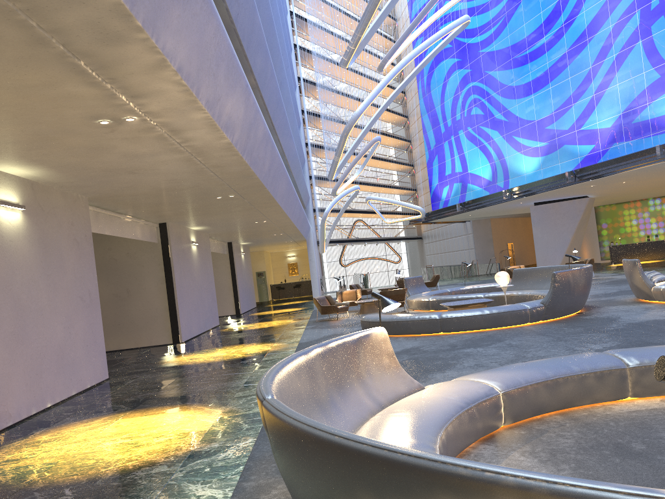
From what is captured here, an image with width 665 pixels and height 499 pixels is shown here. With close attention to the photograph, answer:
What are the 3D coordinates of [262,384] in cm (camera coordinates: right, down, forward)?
(-36, 59, 294)

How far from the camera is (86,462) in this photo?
5.44 meters

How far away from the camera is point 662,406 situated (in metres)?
5.05

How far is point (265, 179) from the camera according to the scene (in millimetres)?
11833

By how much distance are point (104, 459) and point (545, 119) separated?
1138 inches

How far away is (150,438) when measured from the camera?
605cm

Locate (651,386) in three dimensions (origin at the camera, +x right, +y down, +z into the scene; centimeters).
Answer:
(289, 106, 522)

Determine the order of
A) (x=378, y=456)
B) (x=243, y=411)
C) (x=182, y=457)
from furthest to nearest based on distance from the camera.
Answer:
(x=243, y=411) → (x=182, y=457) → (x=378, y=456)

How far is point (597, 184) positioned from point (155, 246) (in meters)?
21.9

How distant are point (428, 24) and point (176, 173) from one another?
17466mm

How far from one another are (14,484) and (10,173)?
4888 mm

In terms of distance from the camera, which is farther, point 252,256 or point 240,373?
point 252,256

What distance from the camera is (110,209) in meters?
12.7

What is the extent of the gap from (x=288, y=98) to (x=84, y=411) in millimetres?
18986

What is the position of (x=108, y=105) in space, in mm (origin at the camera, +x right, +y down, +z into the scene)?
(-2271, -1655, 5827)

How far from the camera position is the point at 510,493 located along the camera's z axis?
4.47 feet

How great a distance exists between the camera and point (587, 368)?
524 cm

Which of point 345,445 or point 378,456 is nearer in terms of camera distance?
point 378,456

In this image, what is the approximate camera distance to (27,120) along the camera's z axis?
5990 millimetres

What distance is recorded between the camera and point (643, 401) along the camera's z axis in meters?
5.26

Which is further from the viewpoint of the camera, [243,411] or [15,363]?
[15,363]

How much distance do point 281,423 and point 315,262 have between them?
31.3 meters

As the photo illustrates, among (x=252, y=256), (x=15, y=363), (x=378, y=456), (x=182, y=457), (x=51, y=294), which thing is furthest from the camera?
(x=252, y=256)
